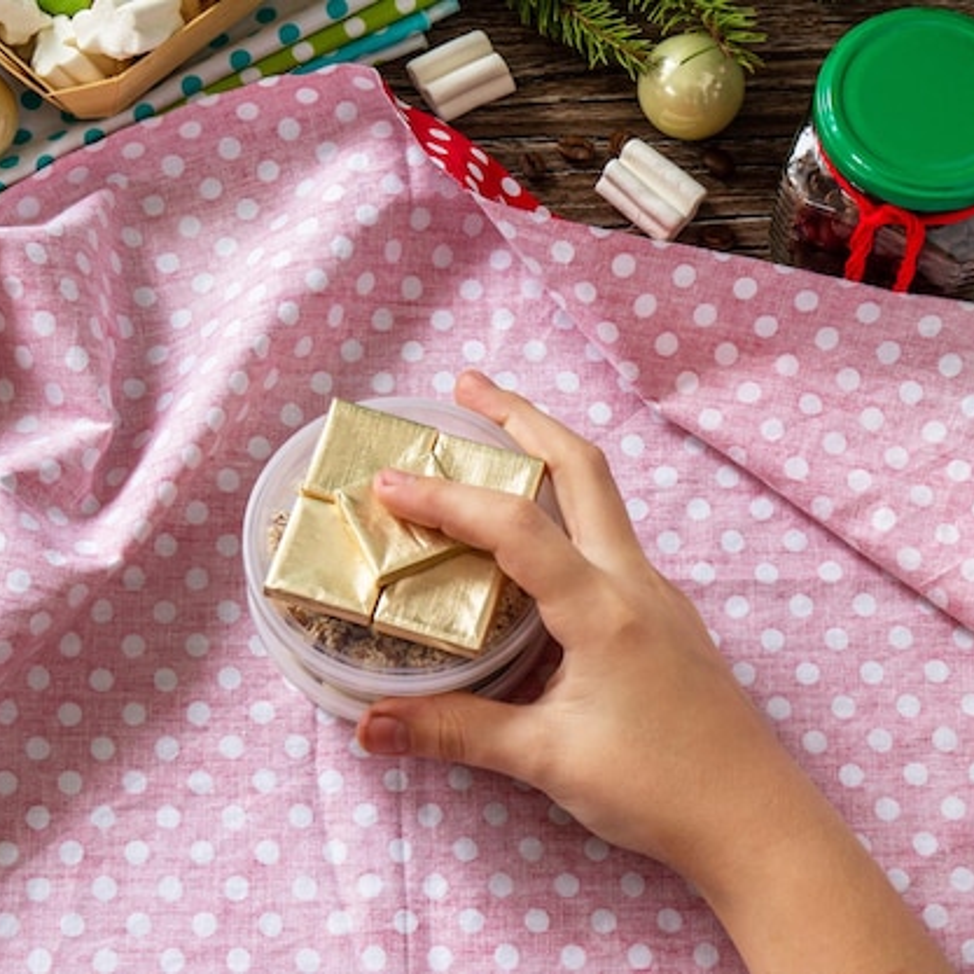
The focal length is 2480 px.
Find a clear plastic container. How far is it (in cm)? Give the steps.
Position in the image: (344, 669)
Edges: (279, 449), (444, 690)
Size in pixels = sqrt((444 - 279)**2 + (690 - 449)**2) = 292 px
Physical size ~ 9.0 cm
Distance from the camera = focal length * physical size / size in pixels = 2480 * 9.0 / 292 = 76.4 cm
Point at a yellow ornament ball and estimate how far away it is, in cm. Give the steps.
Position in the image: (690, 87)
Edges: (678, 36), (704, 136)
Size in pixels = sqrt((704 - 678)**2 + (136 - 36)**2) = 103 px
Physical size ~ 3.5 cm
Distance from the camera = focal length * physical size / size in pixels = 2480 * 3.5 / 103 = 84.3 cm
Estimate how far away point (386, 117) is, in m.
0.837
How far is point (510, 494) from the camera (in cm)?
73.2
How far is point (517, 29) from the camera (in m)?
0.863
